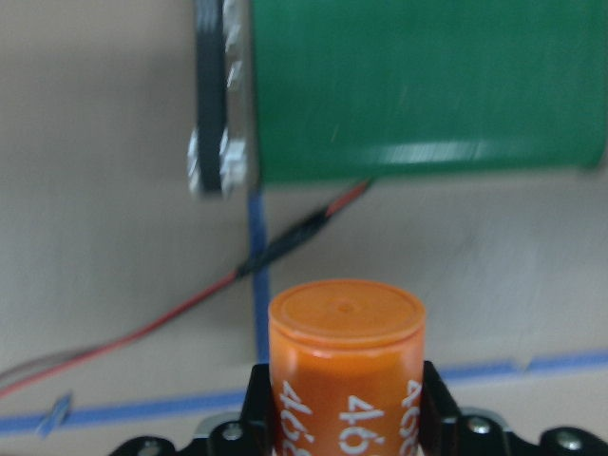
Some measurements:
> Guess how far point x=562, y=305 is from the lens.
10.7 in.
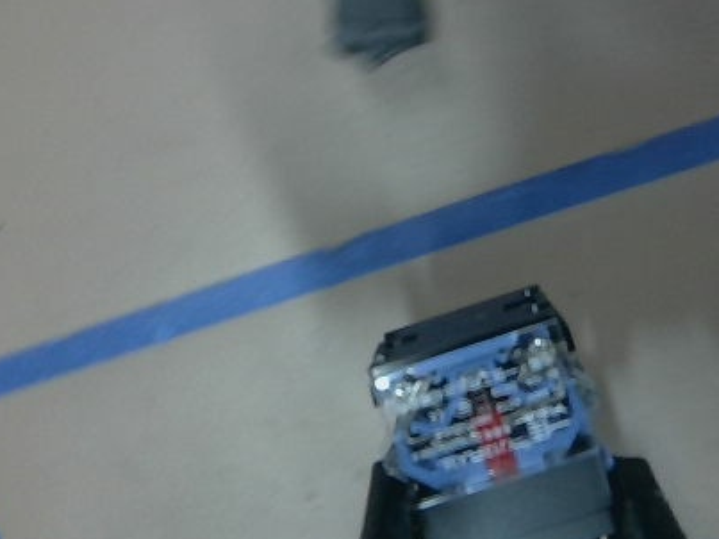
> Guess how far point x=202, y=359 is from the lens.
8.8 in.
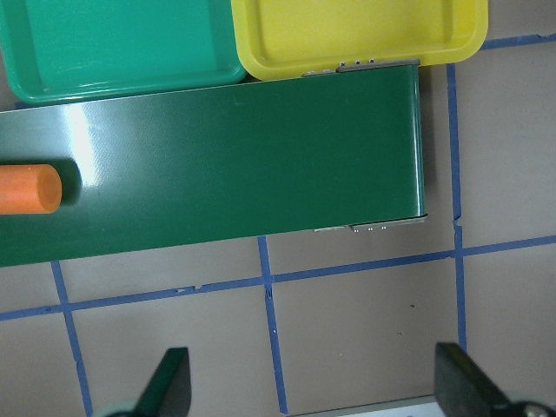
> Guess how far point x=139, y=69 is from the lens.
17.3 in.
